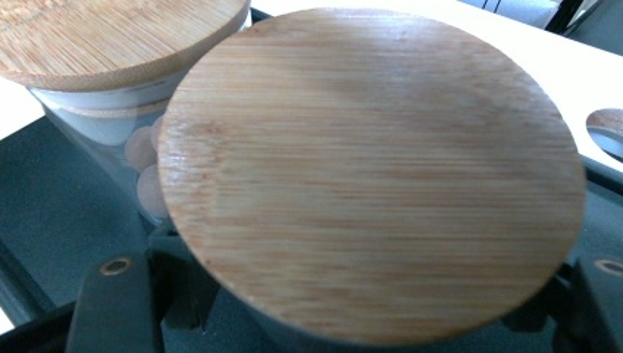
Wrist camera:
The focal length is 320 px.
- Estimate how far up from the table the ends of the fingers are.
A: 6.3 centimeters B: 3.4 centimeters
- B
